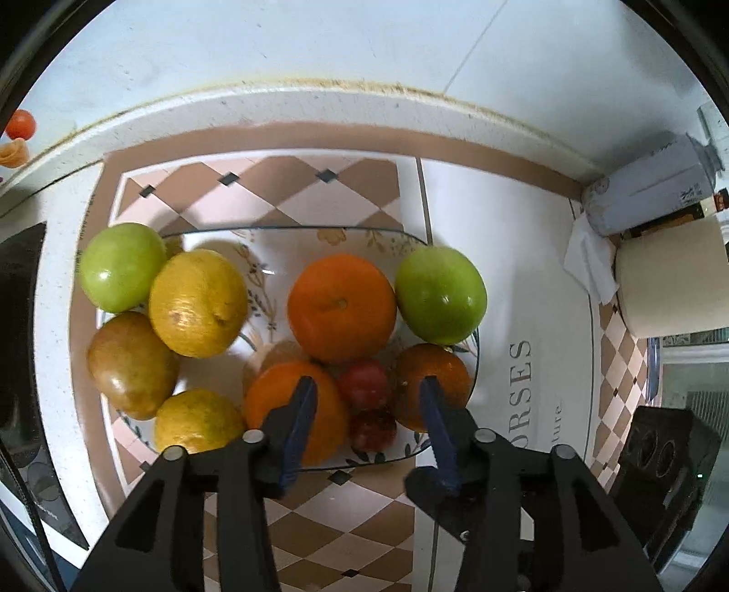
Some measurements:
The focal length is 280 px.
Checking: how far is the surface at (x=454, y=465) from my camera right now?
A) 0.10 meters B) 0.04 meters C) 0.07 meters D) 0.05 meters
C)
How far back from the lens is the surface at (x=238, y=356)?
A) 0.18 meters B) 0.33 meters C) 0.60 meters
A)
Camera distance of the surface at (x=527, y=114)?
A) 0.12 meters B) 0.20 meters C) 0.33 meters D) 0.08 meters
B)
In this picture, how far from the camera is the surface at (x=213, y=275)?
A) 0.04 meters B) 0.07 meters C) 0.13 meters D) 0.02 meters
C)
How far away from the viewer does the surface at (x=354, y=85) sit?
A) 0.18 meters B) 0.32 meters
A)
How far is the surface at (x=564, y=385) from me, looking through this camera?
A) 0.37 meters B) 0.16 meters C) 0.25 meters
C)
